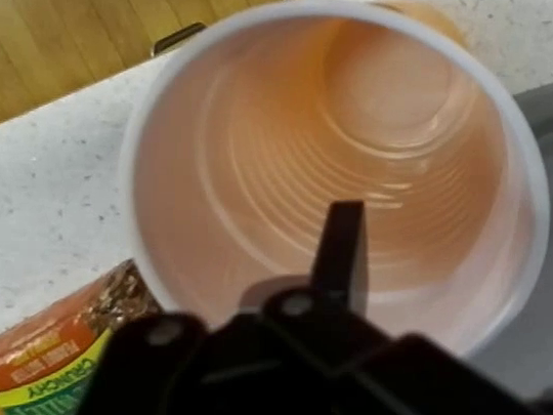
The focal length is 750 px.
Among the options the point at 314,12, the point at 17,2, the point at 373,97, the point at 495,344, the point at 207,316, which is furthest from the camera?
the point at 17,2

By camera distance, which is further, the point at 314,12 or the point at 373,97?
the point at 373,97

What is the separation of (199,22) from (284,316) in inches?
45.03

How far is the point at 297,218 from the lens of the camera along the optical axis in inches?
8.70

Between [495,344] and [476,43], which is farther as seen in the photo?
[495,344]

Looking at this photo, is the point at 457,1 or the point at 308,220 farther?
the point at 457,1

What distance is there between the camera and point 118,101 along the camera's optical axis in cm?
29.9

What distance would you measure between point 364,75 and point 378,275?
8.1 centimetres

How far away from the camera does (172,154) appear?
0.574 ft

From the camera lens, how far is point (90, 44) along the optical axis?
1278mm

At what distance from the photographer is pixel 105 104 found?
11.83 inches

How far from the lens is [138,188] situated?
0.17m

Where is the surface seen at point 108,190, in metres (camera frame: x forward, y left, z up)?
(0.316, 0.065, 0.008)

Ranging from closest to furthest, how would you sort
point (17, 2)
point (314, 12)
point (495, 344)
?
point (314, 12), point (495, 344), point (17, 2)

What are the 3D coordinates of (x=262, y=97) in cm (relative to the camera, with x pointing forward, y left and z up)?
(21.4, 0.4, 3.1)

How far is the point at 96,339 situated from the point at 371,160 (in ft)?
0.42

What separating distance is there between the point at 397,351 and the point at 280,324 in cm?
2.1

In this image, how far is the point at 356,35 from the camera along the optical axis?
0.831 ft

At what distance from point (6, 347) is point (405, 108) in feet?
0.62

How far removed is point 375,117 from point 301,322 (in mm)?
163

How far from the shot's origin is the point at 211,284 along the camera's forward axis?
189 mm

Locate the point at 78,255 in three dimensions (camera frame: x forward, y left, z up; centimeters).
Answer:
(33.2, 7.9, -1.9)

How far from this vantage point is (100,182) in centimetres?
31.5
